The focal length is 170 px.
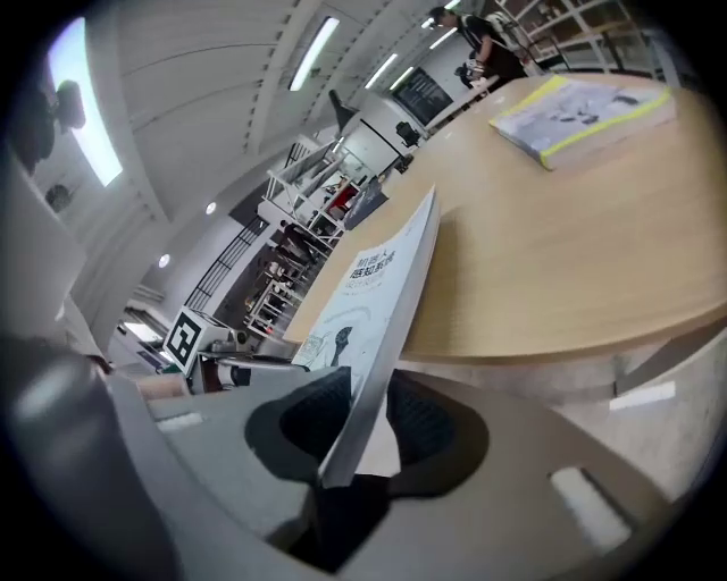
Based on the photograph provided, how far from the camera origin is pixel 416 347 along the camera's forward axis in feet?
0.448

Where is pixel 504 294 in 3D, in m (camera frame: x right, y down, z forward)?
(0.096, 0.006, 0.102)

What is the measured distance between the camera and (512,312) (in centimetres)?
9.1

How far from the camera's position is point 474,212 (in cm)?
16.5

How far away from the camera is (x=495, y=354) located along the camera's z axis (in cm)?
8.6

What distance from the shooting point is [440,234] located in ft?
0.636

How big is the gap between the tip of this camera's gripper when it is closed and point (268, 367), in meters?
0.119

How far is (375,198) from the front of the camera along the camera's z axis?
1.716 feet

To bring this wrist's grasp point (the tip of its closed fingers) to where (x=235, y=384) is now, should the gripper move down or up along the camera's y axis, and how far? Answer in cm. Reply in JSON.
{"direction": "down", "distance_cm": 5.7}

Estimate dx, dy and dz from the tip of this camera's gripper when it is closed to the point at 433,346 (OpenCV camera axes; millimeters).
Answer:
(58, -6, 18)

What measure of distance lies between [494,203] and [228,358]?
1.136 feet

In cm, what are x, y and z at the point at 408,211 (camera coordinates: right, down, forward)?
(8.1, -14.6, 32.0)

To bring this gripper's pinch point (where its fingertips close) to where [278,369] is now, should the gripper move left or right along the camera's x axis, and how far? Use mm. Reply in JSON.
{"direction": "left", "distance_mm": 88}

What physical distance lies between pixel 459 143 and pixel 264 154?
12.111 feet

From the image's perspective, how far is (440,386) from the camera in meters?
0.077

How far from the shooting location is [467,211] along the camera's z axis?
0.175 meters

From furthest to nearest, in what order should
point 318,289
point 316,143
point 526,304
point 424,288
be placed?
point 316,143 → point 318,289 → point 424,288 → point 526,304

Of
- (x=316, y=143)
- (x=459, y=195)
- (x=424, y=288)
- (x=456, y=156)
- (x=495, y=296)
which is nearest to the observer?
(x=495, y=296)

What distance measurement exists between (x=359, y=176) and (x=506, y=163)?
3.677 m

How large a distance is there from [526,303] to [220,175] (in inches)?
138.47

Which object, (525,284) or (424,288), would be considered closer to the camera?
(525,284)

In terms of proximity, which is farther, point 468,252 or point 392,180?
point 392,180

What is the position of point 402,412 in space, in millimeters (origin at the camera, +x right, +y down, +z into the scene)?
(19, 69, 81)

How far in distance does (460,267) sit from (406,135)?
6026 mm

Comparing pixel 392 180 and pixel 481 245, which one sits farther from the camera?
pixel 392 180

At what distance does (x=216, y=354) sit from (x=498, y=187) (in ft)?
1.241

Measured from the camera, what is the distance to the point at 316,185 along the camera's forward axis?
272.5cm
